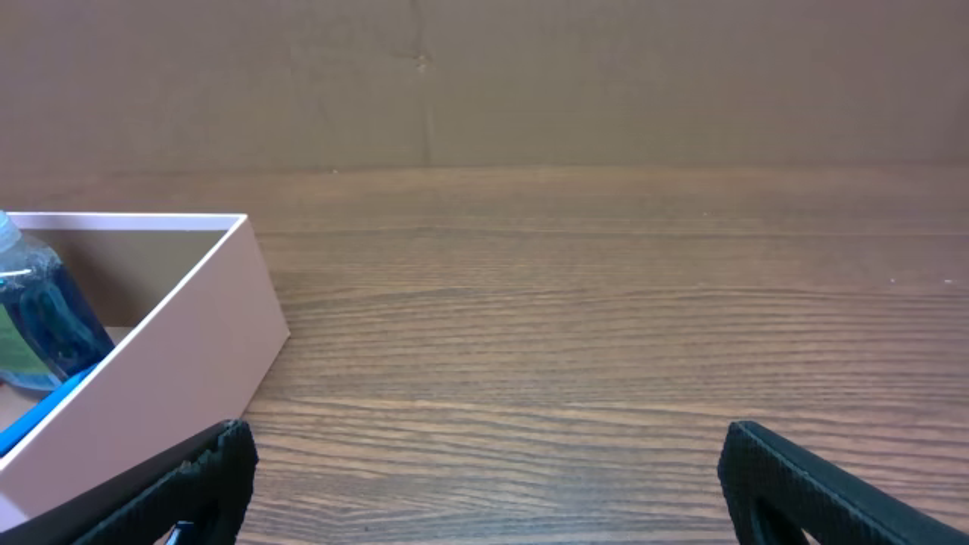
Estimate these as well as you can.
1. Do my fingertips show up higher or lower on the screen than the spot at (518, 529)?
higher
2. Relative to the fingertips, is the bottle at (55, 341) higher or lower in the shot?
higher
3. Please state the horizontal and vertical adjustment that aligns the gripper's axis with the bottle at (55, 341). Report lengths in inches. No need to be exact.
10 inches left, 4 inches down
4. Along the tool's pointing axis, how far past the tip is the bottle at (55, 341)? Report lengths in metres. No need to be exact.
~0.18 metres
